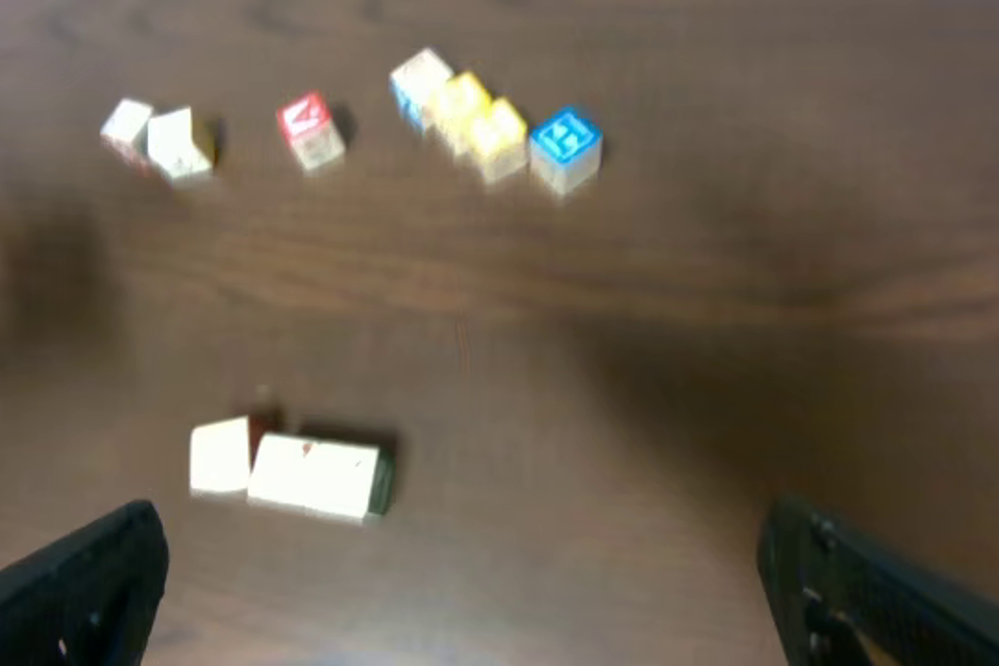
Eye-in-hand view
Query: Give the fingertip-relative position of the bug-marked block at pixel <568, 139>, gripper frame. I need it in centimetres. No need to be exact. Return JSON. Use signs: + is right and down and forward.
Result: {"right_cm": 6, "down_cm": -3, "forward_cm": 27}
